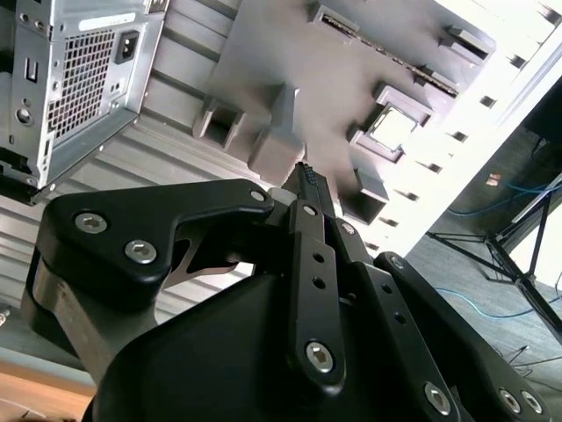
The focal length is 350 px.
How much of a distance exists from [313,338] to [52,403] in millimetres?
1099

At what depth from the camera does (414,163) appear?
0.371 metres

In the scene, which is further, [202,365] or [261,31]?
[261,31]

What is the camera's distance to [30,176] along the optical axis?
20.4cm

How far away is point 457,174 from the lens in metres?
0.377

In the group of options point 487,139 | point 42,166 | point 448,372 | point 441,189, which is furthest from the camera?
point 441,189

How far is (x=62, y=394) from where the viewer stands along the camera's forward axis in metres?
0.853

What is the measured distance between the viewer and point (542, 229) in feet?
3.690

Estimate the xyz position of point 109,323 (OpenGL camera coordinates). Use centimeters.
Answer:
(-3.5, -2.3, -7.0)

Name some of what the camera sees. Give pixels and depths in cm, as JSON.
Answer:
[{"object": "cpu", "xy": [392, 126], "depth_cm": 33.1}]

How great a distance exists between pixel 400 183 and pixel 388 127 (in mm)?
78

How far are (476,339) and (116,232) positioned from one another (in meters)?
0.097

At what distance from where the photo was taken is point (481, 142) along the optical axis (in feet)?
1.172

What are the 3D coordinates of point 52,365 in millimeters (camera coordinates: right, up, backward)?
(-579, -399, -874)

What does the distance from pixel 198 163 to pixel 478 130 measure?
29.4cm

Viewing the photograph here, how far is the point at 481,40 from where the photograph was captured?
293 mm

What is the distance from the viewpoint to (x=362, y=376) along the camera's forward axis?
73 millimetres

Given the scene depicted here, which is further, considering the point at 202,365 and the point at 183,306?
the point at 183,306
